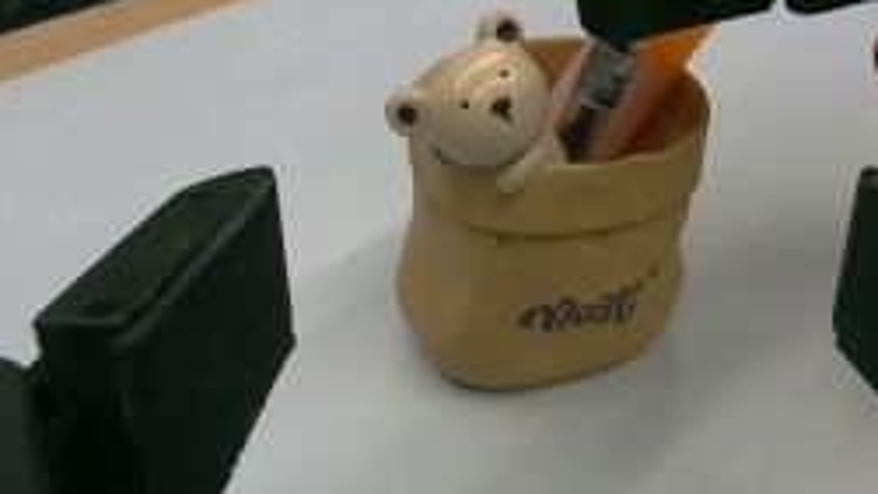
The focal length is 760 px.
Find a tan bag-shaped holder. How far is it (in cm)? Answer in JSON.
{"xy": [540, 271], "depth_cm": 19.0}
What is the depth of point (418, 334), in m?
0.219
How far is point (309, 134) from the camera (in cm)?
32.4
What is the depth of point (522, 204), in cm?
17.7
